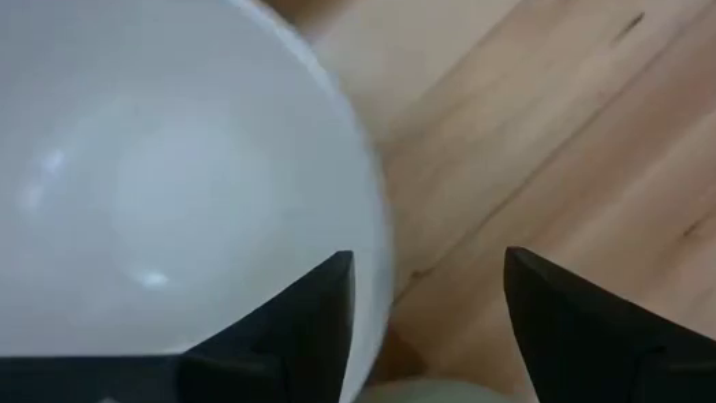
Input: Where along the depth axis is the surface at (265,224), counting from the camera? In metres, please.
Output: about 0.179 metres
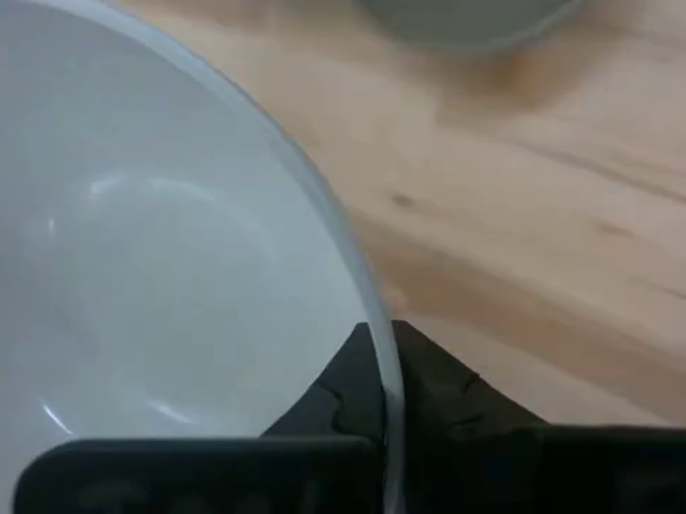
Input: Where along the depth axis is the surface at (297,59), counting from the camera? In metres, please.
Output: about 0.332 metres
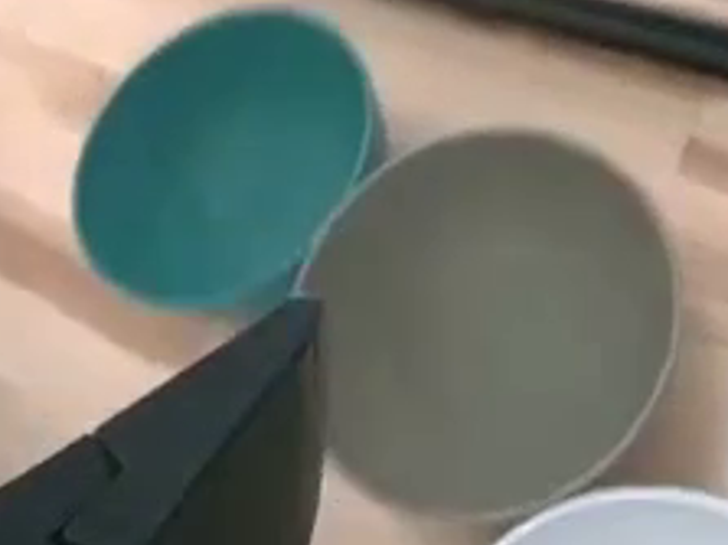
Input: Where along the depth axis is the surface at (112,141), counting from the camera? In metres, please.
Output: about 0.510 metres
